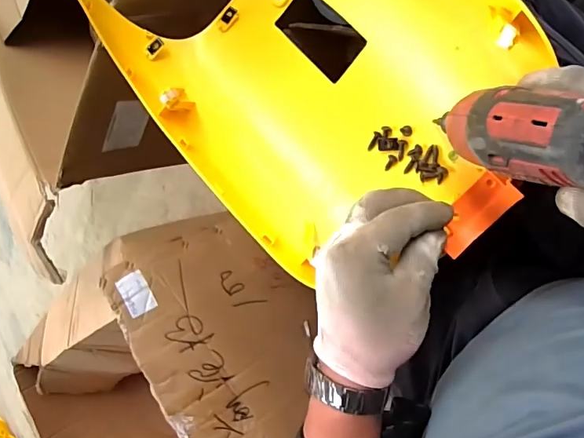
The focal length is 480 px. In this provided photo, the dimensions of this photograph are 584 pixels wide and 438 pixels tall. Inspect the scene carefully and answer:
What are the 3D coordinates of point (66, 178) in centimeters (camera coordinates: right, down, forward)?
(-34.6, -6.9, 66.9)

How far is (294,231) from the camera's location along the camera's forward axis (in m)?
0.383

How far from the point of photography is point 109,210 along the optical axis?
1524 mm

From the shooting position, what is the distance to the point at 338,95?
1.358ft

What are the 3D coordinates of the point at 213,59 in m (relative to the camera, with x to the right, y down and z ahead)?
(-0.089, -0.160, 0.473)

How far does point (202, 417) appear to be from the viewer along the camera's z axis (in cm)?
60.9

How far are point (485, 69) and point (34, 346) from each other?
1233 millimetres

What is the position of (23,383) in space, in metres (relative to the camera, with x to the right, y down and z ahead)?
(-0.761, 0.379, 1.102)

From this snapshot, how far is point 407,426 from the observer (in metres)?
0.330

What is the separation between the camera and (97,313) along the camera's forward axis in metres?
0.872

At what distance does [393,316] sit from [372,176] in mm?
146

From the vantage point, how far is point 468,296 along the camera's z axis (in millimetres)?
379

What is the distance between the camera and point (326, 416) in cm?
30.4

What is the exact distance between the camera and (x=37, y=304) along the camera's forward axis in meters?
2.168
